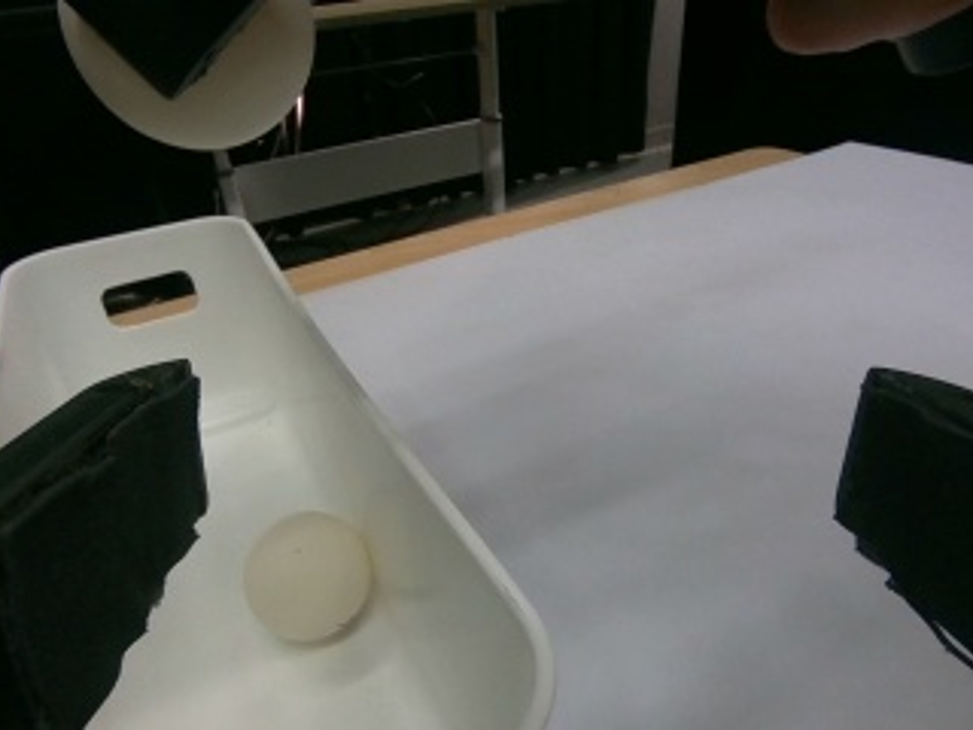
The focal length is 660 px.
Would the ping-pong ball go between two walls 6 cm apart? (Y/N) Y
